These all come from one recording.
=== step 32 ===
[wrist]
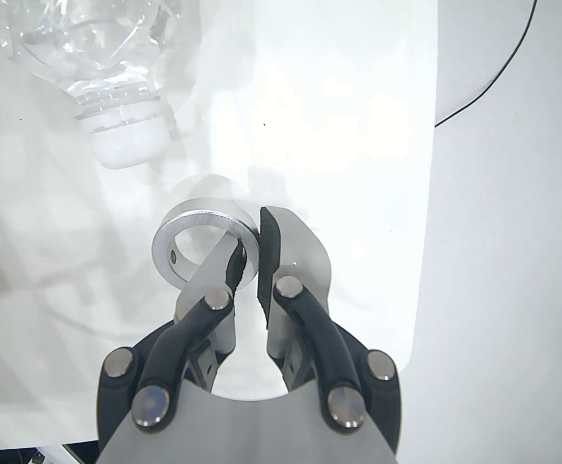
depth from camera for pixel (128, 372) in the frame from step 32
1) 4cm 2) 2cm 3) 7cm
3)
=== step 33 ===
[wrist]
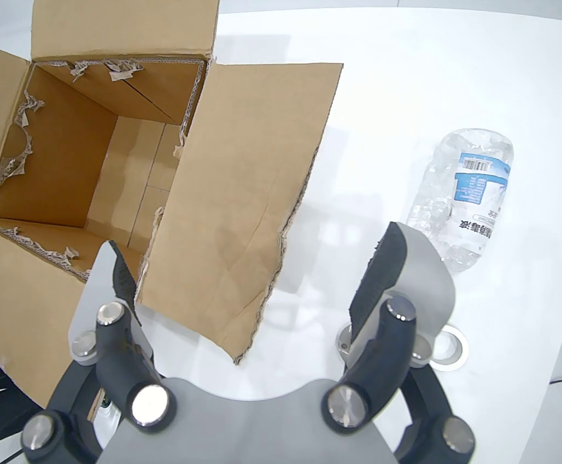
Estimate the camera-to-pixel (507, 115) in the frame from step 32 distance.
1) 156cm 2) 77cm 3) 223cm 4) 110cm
2)
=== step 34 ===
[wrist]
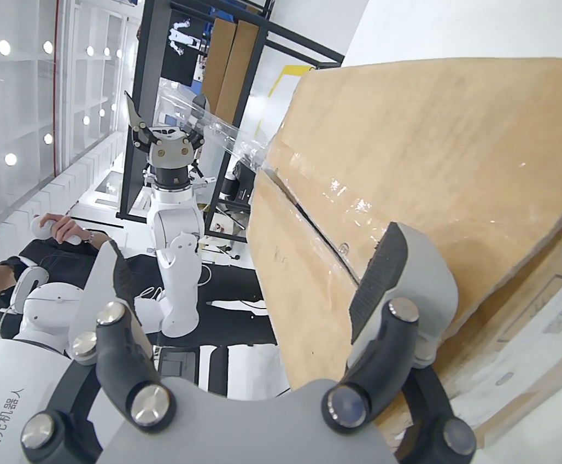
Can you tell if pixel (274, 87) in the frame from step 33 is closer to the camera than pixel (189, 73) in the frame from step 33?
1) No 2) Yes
2)
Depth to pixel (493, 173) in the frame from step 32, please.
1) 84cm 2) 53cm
1)
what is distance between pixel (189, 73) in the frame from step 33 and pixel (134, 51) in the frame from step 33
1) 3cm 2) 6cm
2)
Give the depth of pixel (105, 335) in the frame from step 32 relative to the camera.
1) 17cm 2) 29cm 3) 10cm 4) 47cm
1)
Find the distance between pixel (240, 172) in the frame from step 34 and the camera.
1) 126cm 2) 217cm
2)
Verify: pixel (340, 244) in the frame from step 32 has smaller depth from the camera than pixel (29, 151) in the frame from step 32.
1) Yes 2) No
2)
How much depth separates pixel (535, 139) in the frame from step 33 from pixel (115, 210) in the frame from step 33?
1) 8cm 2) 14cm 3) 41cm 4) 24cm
2)
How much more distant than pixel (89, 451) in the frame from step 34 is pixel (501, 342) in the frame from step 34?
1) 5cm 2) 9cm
1)
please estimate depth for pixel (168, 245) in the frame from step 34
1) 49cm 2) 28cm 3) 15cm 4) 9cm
1)
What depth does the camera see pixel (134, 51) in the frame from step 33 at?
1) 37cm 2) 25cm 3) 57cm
2)
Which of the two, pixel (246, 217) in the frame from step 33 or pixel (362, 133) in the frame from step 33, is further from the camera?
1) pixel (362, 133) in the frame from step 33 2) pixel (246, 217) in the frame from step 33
1)
